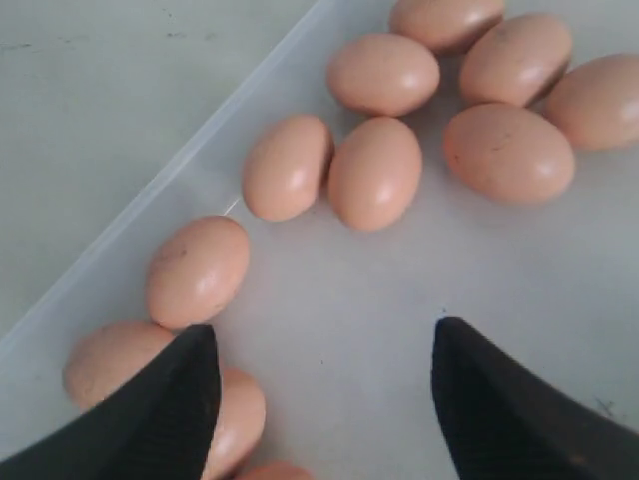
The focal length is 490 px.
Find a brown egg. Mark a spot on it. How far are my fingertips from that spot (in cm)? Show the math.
Where the fingertips would meet: pixel (324, 359), depth ≈ 12.0 cm
Brown egg: pixel (384, 74), depth ≈ 24.2 cm
Forward = object depth - fingertip depth = 24.2 - 12.0 = 12.2 cm
Right of the fingertips ≈ 3.1 cm
Down from the fingertips ≈ -10.5 cm
Straight-line distance = √(forward² + right² + down²) = √(12.2² + 3.1² + (-10.5)²) = 16.4 cm
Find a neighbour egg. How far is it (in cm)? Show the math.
Position in the image: (375, 169)
Opposite edges: (357, 229), (393, 119)
Apparent size = √((393 - 357)² + (229 - 119)²) = 116 px
Physical size ≈ 5.5 cm
Depth = focal length · physical size / apparent size = 490 · 5.5 / 116 = 23.2 cm
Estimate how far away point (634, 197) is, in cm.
23.9
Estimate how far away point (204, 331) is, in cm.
11.1
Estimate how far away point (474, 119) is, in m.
0.221
